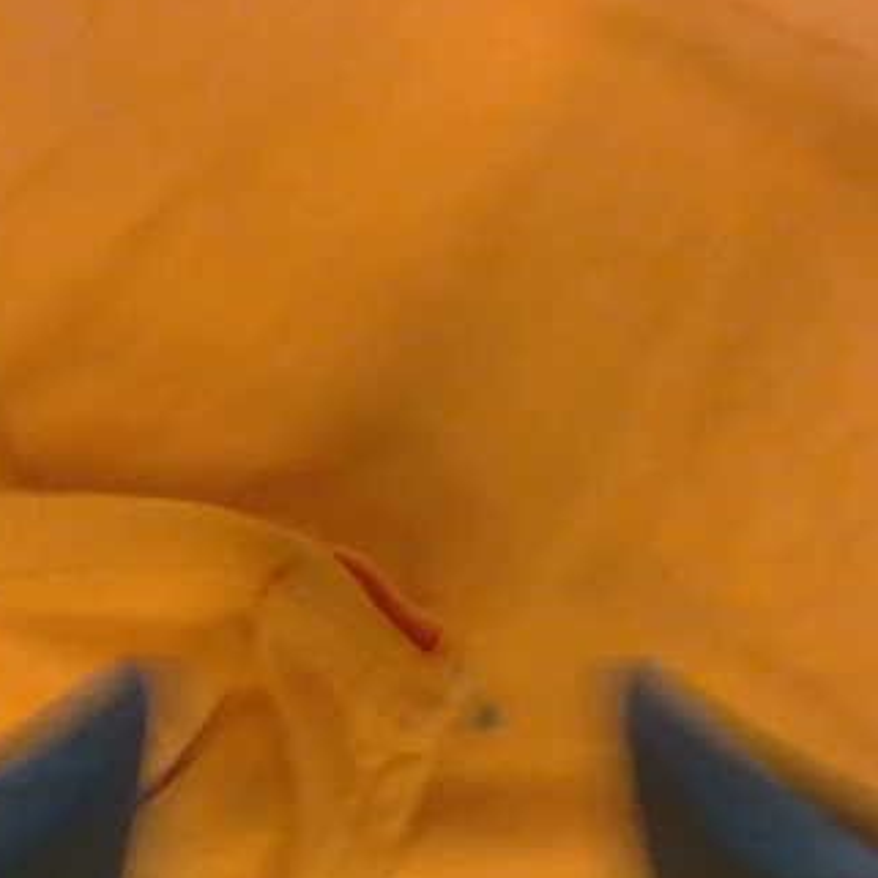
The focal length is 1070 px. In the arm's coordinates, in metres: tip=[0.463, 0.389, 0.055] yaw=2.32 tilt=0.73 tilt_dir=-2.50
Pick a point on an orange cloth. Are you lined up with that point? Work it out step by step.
Orange cloth: pixel (36, 266)
Going straight down, the gripper lands at: (361, 640)
Offset right in the picture ~ -0.050 m
Offset up in the picture ~ 0.060 m
Picture right, in the arm's axes = (cos(yaw), sin(yaw)) = (cos(2.32), sin(2.32)) = (-0.681, 0.732)
Picture up, in the arm's axes = (-sin(yaw), cos(yaw)) = (-0.732, -0.681)
Move = offset right * picture right + offset up * picture up = -0.050 * (-0.681, 0.732) + 0.060 * (-0.732, -0.681) = (-0.010, -0.077) m
New position = tip + move = (0.463, 0.389) + (-0.010, -0.077) = (0.453, 0.312) m
Distance to move = sqrt((-0.010)**2 + (-0.077)**2) = 0.078 m
Lined up (within 0.02 m)? 0.078 >= 0.02, so no
